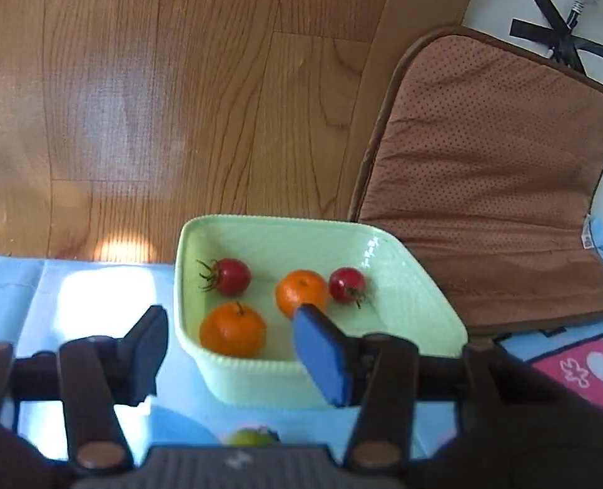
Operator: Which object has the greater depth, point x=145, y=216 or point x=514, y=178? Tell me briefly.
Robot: The farther one is point x=514, y=178.
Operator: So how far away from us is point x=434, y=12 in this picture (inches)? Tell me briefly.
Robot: Roughly 14.2 inches.
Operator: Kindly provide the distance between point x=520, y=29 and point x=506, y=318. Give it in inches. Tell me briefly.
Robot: roughly 11.5 inches
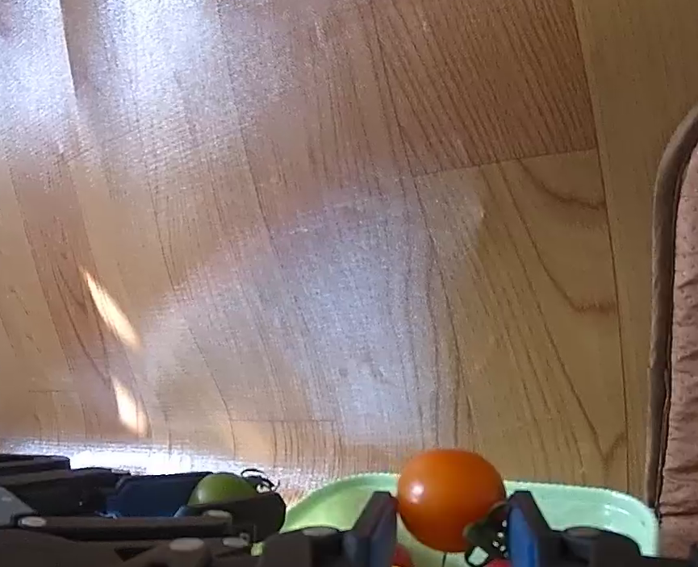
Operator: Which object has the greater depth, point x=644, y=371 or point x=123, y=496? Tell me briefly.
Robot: The farther one is point x=644, y=371.
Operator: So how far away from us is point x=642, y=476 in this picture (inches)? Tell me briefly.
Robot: Roughly 11.4 inches.
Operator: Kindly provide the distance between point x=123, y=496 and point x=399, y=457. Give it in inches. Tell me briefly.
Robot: roughly 7.8 inches
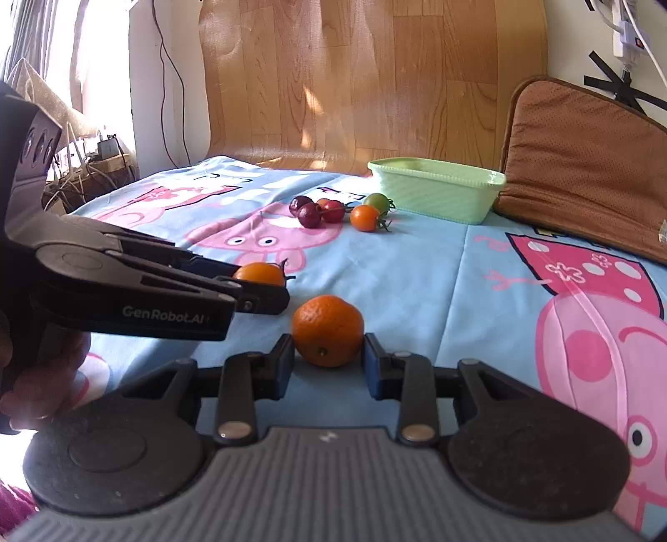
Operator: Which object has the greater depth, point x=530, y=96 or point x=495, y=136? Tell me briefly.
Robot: The farther one is point x=495, y=136.
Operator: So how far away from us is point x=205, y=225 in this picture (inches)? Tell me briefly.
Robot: Roughly 13.3 inches.
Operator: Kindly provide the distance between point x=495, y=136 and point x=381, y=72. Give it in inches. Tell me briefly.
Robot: roughly 9.1 inches
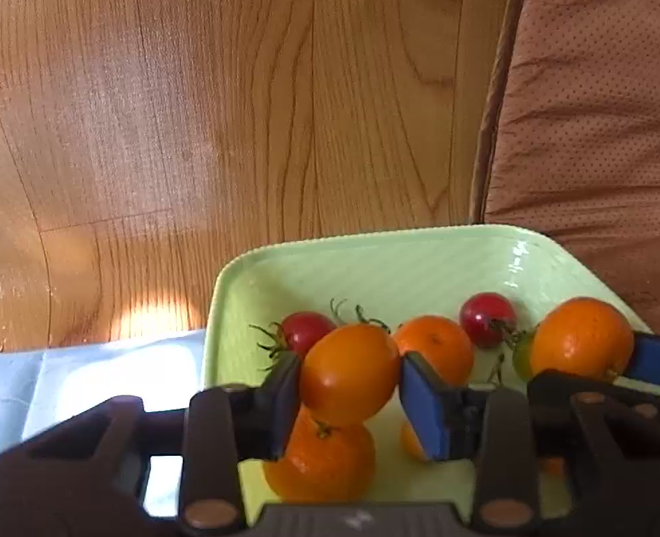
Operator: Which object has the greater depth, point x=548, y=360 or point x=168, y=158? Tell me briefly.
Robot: The farther one is point x=168, y=158.
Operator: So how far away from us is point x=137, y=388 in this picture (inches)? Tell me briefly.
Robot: Roughly 9.1 inches.
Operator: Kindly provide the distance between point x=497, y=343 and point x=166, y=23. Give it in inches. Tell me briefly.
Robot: roughly 9.0 inches
